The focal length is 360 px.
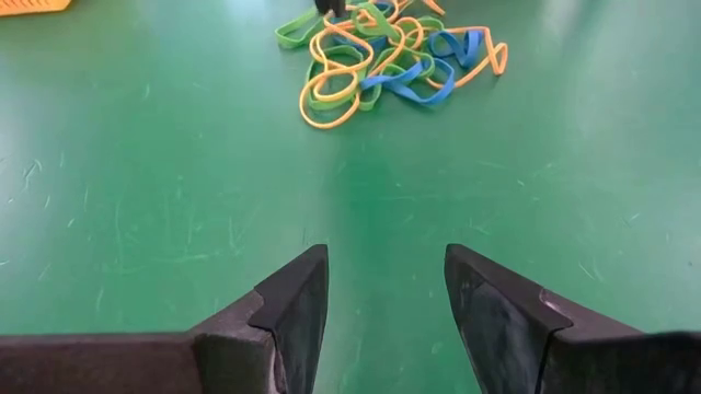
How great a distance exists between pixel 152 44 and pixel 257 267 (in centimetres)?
23.3

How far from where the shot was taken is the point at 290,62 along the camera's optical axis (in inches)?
10.40

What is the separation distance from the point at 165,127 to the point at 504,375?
239 mm

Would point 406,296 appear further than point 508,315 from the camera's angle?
Yes

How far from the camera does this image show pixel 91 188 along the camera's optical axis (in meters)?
0.21

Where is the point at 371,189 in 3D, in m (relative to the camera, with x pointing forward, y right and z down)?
(0.194, 0.010, -0.006)

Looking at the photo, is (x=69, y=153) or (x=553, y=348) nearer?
(x=553, y=348)

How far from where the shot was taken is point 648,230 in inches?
6.73

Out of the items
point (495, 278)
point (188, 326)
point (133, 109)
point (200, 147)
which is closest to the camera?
point (495, 278)

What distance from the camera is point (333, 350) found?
14.9cm

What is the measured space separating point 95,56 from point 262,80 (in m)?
0.15

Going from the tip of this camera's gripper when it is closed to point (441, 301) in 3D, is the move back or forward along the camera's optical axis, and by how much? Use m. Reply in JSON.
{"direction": "forward", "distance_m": 0.048}

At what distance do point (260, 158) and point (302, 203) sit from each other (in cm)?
4.4

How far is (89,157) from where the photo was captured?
0.22m

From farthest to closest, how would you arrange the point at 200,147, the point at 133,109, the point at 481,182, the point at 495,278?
1. the point at 133,109
2. the point at 200,147
3. the point at 481,182
4. the point at 495,278

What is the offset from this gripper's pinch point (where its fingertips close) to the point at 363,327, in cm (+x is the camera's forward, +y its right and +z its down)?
(4.4, -0.6, 3.6)

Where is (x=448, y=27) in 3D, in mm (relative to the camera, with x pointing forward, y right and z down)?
(278, 75, -136)

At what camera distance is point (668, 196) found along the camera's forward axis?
0.593 ft

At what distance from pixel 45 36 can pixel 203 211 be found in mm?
267

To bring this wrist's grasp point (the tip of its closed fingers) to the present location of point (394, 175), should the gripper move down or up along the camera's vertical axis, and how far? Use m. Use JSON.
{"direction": "up", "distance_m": 0.033}

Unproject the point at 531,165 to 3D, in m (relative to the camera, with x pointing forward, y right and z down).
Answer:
(0.197, 0.099, -0.019)

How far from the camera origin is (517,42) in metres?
0.26

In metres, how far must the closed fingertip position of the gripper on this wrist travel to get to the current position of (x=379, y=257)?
0.06

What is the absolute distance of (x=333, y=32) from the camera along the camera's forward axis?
0.27m

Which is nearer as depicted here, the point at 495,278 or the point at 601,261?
the point at 495,278

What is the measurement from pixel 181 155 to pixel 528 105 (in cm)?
22.0

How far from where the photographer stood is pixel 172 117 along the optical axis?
238 mm
